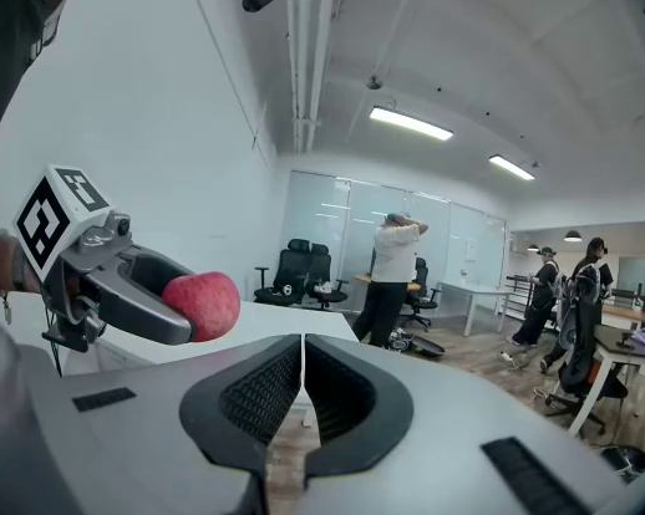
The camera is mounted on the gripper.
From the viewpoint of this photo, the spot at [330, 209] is 3.03 m away.
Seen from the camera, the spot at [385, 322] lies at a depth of 1.80 m.
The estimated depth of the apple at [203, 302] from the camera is 0.13 m.
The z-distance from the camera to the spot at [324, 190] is 2.99 m.
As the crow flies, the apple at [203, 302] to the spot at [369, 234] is 3.17 m.
